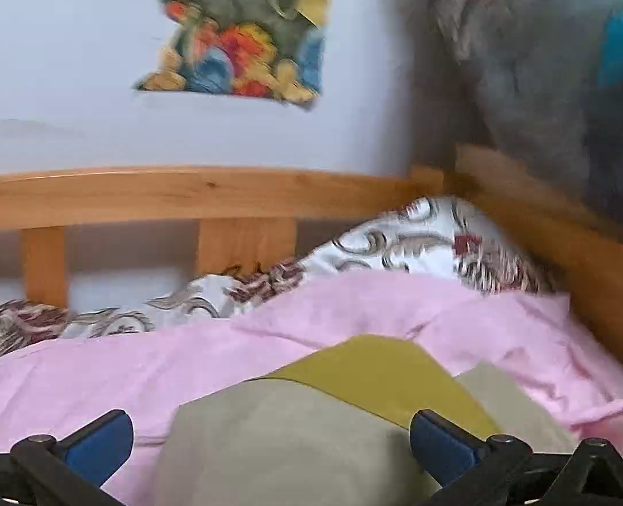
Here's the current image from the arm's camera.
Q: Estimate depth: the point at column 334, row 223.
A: Approx. 51.7 cm
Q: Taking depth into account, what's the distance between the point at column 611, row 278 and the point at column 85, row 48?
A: Approx. 61.4 cm
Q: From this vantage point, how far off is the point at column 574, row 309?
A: Approx. 42.7 cm
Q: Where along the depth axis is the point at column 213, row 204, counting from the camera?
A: Approx. 43.2 cm
